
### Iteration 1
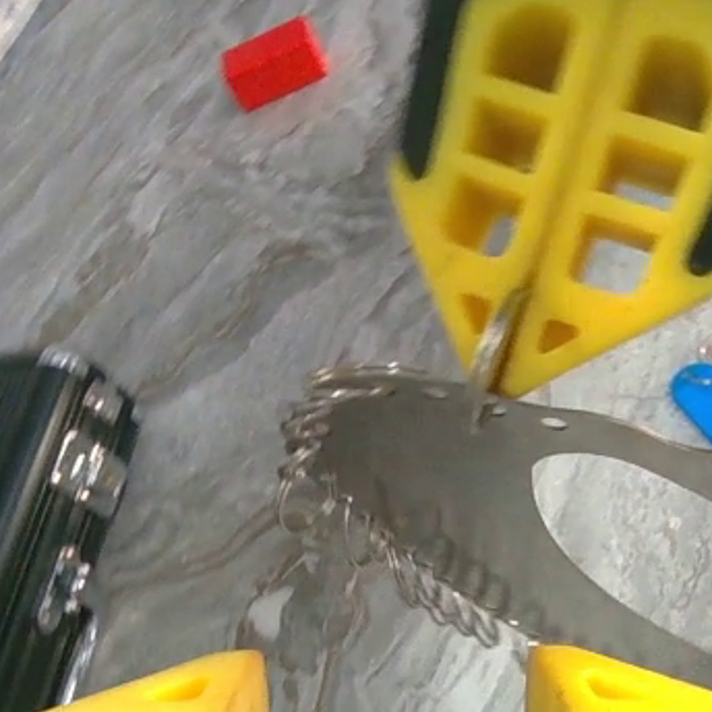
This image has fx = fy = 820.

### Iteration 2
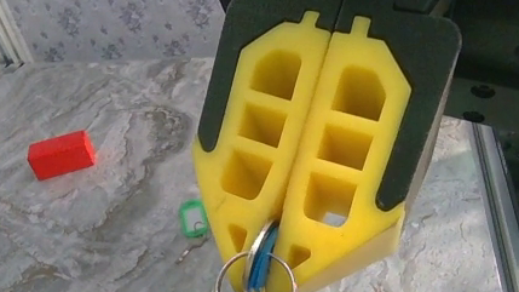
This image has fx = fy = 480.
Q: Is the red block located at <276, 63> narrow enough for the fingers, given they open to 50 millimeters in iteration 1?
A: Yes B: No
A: A
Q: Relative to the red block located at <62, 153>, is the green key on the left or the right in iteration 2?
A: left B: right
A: B
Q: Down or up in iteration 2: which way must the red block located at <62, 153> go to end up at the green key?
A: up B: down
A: B
